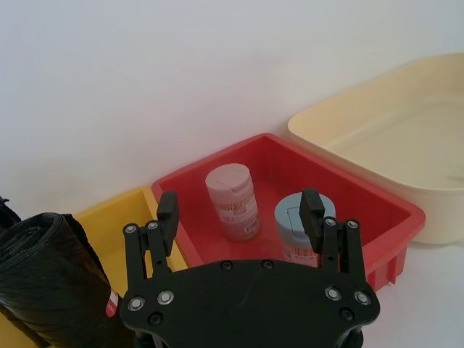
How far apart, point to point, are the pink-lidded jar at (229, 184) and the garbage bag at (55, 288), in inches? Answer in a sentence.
The real-world distance between the pink-lidded jar at (229, 184) and the garbage bag at (55, 288) is approximately 7.0 inches.
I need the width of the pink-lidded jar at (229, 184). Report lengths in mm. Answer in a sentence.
The physical width of the pink-lidded jar at (229, 184) comes out to 44 millimeters.
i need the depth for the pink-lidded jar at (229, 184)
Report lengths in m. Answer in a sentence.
The pink-lidded jar at (229, 184) is at a depth of 0.296 meters.
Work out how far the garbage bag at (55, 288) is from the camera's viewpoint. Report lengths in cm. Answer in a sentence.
The garbage bag at (55, 288) lies at roughly 15.3 centimeters from the camera.
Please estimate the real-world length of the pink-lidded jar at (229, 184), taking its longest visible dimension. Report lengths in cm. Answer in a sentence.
The true length of the pink-lidded jar at (229, 184), not its pixel size, is 8.8 centimeters.
